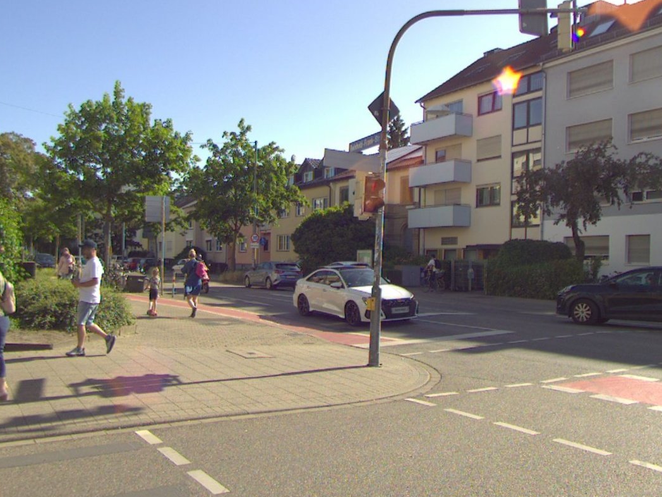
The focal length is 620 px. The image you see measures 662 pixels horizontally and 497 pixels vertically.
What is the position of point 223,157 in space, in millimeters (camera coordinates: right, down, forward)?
(-7588, -6132, 43541)

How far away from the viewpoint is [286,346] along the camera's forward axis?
10.7 m

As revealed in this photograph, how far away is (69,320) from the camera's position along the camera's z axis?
10.6m

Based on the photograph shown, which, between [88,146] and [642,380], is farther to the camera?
[88,146]

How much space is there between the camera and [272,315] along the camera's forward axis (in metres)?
16.3

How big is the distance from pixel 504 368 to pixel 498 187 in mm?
29972

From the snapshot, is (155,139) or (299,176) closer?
(155,139)

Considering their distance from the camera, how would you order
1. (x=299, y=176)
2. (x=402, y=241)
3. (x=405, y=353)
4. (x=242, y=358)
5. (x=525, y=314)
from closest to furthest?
1. (x=242, y=358)
2. (x=405, y=353)
3. (x=525, y=314)
4. (x=402, y=241)
5. (x=299, y=176)

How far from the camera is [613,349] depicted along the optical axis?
10951mm

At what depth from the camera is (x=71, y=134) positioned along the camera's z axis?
95.3 ft

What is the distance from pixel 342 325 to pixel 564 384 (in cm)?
788

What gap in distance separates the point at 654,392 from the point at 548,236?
28322 millimetres

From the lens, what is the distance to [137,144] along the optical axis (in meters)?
33.5

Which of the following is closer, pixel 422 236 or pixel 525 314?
pixel 525 314

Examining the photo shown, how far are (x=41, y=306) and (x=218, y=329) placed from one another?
3.35 meters

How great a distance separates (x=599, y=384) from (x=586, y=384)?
0.23 meters

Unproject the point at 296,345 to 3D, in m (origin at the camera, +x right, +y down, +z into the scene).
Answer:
(-0.64, 1.68, 11.18)

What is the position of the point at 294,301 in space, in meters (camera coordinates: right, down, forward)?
(-1.13, 1.54, 18.63)

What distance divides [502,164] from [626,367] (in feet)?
97.2

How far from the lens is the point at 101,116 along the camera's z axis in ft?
103

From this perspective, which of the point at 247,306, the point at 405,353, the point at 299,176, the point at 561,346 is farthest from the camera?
the point at 299,176

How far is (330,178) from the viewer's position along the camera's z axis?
173 feet

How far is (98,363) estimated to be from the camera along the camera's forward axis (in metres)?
8.16
